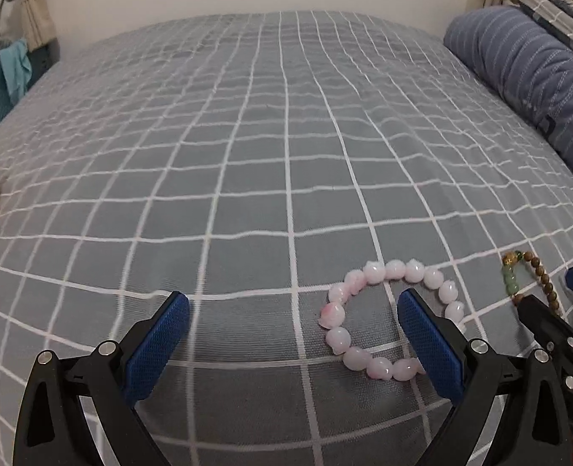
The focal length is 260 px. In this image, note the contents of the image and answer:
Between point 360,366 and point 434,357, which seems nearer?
point 434,357

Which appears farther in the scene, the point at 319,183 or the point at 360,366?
the point at 319,183

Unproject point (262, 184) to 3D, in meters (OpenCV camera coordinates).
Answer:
(-0.017, -0.035, 0.181)

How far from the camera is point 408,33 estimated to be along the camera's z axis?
1.873ft

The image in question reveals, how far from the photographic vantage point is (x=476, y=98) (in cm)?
38.8

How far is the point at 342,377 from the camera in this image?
0.098m

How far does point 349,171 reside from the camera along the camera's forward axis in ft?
0.634

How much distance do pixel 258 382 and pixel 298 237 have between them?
3.28 inches

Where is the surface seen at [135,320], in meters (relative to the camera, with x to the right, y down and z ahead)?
(-0.077, 0.045, 0.112)

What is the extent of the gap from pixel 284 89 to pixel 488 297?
0.326 metres

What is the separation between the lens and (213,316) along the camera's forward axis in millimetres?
117

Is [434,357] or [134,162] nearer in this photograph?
[434,357]

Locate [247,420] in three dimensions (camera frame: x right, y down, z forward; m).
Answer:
(-0.017, 0.077, 0.085)

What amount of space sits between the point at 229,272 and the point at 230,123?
173mm

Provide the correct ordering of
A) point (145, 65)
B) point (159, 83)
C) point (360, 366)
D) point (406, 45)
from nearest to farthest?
point (360, 366) < point (159, 83) < point (145, 65) < point (406, 45)

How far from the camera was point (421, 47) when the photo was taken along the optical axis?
0.525 meters

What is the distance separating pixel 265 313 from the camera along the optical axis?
11.9 cm

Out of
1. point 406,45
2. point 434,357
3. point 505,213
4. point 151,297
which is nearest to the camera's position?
point 434,357

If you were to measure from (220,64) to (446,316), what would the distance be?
1.618ft

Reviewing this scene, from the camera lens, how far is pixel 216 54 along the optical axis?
44.0cm

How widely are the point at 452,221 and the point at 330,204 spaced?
9.2 cm

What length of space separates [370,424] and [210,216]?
5.73 inches

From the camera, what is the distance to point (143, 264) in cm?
13.4
